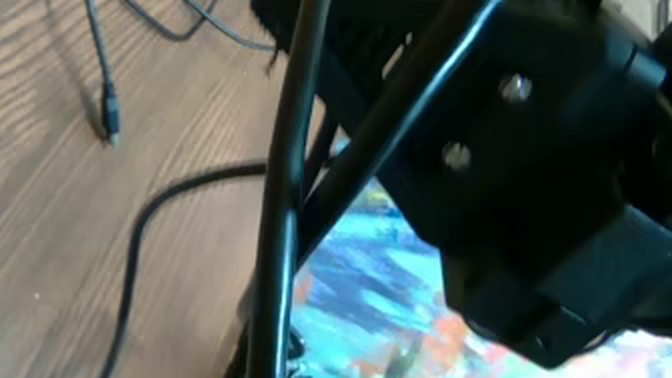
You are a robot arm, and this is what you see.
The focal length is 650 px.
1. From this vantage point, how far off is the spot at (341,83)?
158 mm
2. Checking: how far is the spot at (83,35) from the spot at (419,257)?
833 mm
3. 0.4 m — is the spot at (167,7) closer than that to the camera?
no
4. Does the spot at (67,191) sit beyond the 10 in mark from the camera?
yes
